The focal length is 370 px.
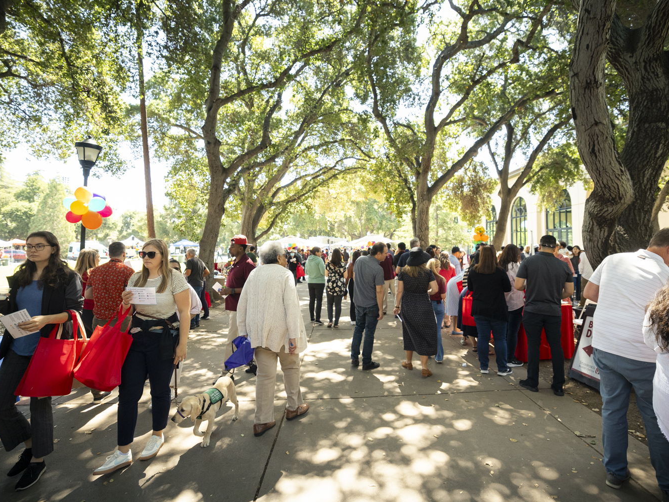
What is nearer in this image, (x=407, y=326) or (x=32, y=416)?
(x=32, y=416)

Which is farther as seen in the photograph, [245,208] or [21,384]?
[245,208]

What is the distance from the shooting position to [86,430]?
12.5ft

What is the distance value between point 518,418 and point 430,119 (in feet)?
36.9

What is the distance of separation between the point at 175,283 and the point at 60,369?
1.03m

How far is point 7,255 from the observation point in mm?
43387

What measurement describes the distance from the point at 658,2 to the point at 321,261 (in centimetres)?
703

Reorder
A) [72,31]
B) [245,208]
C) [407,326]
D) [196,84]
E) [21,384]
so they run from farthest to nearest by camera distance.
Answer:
[245,208], [196,84], [72,31], [407,326], [21,384]

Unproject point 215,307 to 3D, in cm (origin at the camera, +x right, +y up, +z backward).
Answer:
(-374, -180, -1186)

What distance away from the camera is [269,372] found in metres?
3.71

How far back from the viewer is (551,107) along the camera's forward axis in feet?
41.9

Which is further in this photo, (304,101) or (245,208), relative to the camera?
(245,208)

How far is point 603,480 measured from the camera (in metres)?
2.79

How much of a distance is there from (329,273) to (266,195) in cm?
1111

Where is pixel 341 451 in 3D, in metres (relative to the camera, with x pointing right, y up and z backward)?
(0.06, -1.79, -3.32)

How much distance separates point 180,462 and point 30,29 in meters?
9.71

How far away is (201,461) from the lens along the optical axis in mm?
3222

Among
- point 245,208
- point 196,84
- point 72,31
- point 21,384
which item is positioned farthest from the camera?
point 245,208

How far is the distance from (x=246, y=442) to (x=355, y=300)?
2.69m

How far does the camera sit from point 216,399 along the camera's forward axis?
11.7 ft

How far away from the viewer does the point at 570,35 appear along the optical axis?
9999mm

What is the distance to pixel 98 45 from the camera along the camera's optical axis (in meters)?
9.42

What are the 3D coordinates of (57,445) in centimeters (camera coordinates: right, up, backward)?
(-255, -179, -351)
